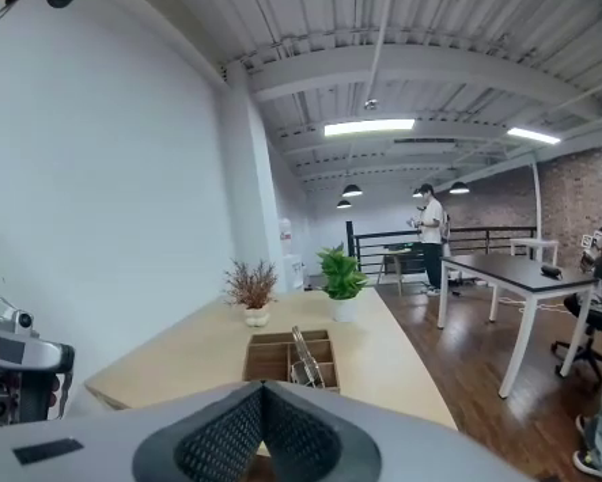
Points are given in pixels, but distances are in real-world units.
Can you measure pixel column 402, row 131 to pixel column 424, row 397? ~4.27 m
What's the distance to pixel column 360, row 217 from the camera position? ~5.34 m
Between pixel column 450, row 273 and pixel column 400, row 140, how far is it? ~2.56 m
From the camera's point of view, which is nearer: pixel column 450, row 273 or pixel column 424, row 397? pixel column 424, row 397
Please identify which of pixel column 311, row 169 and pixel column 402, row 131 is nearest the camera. pixel column 402, row 131
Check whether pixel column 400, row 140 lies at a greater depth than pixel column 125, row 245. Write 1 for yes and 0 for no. 1
